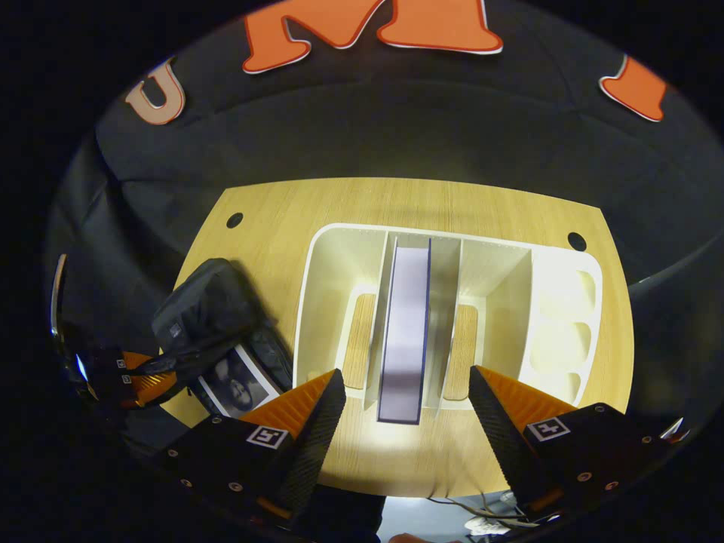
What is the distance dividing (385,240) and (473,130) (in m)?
0.26

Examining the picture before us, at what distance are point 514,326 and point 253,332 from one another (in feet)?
1.38

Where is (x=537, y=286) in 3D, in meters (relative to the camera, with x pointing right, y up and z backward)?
(0.181, -0.016, -0.201)

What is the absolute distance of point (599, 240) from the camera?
0.36m

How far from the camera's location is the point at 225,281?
432mm

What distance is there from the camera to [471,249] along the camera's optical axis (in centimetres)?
24.6

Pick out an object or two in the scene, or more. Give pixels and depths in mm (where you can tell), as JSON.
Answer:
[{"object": "cream plastic bookshelf", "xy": [562, 317], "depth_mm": 186}, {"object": "upright dark-edged book", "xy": [405, 332]}]

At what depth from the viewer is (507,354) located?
235 mm

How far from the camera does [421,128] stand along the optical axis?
31.6 cm

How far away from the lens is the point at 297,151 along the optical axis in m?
0.43

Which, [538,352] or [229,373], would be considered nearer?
[538,352]

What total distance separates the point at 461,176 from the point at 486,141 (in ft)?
0.40

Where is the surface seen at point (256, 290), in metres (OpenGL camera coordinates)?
(-0.224, -0.044, -0.475)

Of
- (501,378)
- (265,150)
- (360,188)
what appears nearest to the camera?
(501,378)

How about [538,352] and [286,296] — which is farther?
[286,296]

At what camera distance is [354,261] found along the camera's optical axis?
1.123 feet

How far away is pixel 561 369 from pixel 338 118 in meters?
0.51

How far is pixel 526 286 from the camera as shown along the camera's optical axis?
0.22 m
